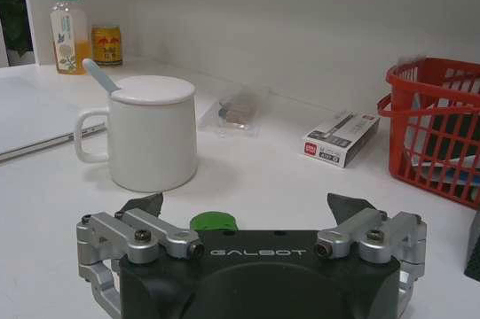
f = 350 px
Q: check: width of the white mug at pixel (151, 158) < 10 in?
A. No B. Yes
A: B
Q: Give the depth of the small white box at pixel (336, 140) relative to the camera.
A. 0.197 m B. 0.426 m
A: B
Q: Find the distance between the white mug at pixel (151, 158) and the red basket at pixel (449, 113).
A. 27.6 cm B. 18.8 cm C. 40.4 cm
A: A
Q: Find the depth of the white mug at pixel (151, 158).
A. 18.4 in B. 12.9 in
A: B
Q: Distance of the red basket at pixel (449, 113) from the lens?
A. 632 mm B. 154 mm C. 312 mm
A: C
